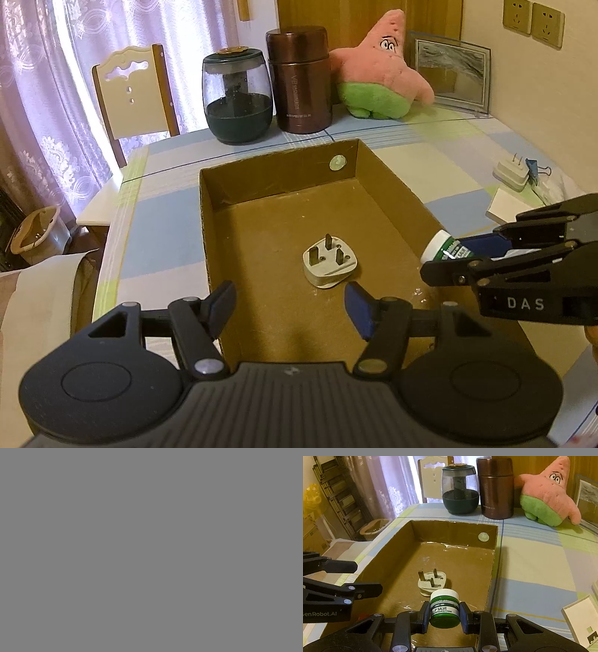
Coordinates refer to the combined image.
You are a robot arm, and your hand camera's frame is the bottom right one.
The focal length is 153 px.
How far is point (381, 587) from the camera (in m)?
0.172
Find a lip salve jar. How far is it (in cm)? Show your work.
Pixel: (444, 607)
Endpoints: (444, 588), (444, 629)
Size in pixels = 629 - 588 = 41 px
Actual size ≈ 3.6 cm
Distance from the camera = focal length × actual size / size in pixels = 153 × 3.6 / 41 = 13.4 cm
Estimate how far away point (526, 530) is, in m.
0.368
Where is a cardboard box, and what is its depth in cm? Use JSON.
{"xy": [455, 530], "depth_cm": 33.6}
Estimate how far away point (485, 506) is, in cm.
43.0
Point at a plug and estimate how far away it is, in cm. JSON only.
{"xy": [431, 584], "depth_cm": 25.0}
